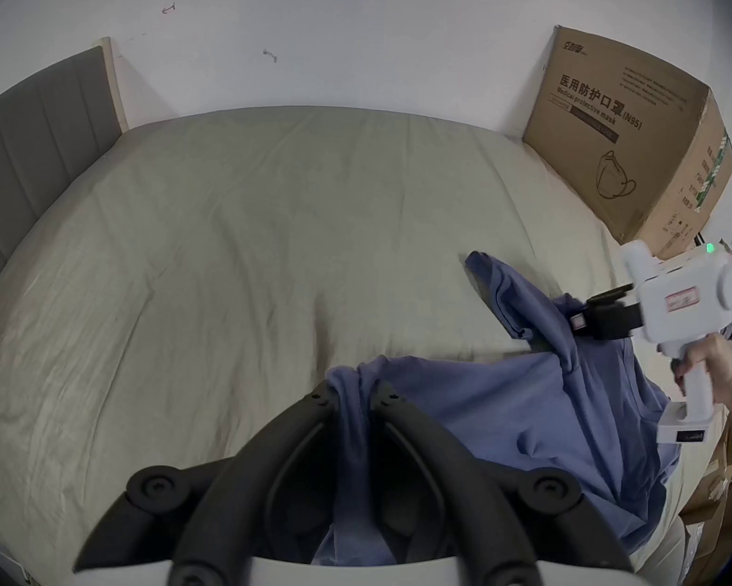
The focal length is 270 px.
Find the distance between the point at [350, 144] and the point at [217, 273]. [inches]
Approximately 15.5 inches.
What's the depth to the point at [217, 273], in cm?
About 26.7 centimetres from the camera.
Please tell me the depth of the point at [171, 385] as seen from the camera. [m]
It's about 0.190 metres away.
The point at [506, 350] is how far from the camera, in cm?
Depth: 25.7 centimetres.
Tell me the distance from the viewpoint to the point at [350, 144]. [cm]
Maybe 49.7 centimetres.
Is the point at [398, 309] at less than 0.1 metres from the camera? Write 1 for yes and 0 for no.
0
